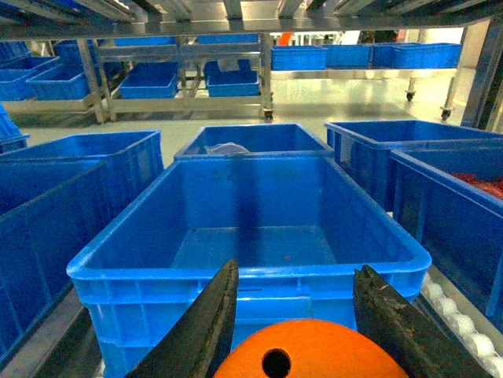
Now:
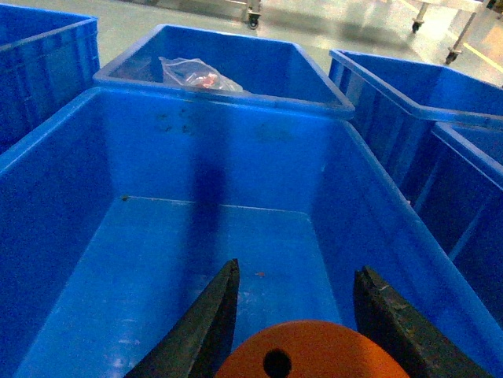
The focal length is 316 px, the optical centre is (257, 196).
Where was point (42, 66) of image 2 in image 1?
[135, 161]
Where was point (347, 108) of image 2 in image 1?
[329, 151]
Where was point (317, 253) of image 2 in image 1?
[325, 245]
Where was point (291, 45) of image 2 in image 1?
[295, 124]
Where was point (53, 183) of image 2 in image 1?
[164, 205]
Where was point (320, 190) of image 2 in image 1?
[321, 205]
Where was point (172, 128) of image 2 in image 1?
[221, 179]
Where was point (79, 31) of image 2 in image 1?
[152, 139]
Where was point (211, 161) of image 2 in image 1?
[247, 197]
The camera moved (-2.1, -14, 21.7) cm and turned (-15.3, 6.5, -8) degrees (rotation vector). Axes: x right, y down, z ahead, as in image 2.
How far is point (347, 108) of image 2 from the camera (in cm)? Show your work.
In image 1: (329, 151)
Lens distortion: small
With the camera's turn undone = (329, 151) rotated by (15.3, -6.5, 8) degrees = (308, 70)
Shift in x = 308 − 347 = -39 px
Pixels from centre = 308 − 257 = 51 px
Depth = (focal length × move right − pixels from centre × move ahead) ÷ shift = (316 × (-2.1) − 51 × 21.7) ÷ (-39) = (-663.6 − 1106.7) ÷ (-39) = -1770.3 ÷ (-39) = 45.4 cm
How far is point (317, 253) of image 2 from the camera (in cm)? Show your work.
In image 1: (325, 245)
Lens distortion: small
With the camera's turn undone = (325, 245) rotated by (15.3, -6.5, 8) degrees = (286, 166)
Shift in y = 166 − 253 = -87 px
Pixels from centre = 166 − 196 = -30 px
Depth = (focal length × move down − pixels from centre × move ahead) ÷ shift = (316 × (-14) − (-30) × 21.7) ÷ (-87) = (-4424 − (-651)) ÷ (-87) = -3773 ÷ (-87) = 43.4 cm
